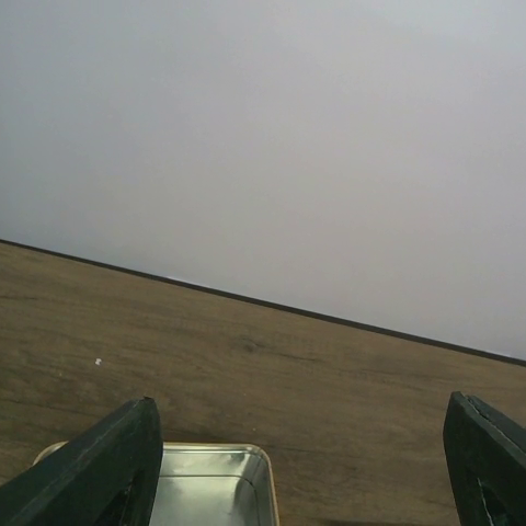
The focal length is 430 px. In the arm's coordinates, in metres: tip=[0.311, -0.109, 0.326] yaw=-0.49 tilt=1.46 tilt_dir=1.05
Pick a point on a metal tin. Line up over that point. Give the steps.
Metal tin: pixel (217, 484)
Where the gripper would land: below the image
Offset right in the image ≈ 0.014 m
Offset up in the image ≈ 0.169 m
Image right, in the arm's axes = (cos(yaw), sin(yaw)) = (cos(-0.49), sin(-0.49)) = (0.882, -0.471)
Image up, in the arm's axes = (-sin(yaw), cos(yaw)) = (0.471, 0.882)
Move = offset right × image right + offset up × image up = 0.014 × (0.882, -0.471) + 0.169 × (0.471, 0.882) = (0.092, 0.142) m
Target = tip + move = (0.311, -0.109) + (0.092, 0.142) = (0.403, 0.033) m
Distance to move = √(0.092² + 0.142²) = 0.169 m
Lined up before the move (within 0.02 m)? 0.169 ≥ 0.02, so no
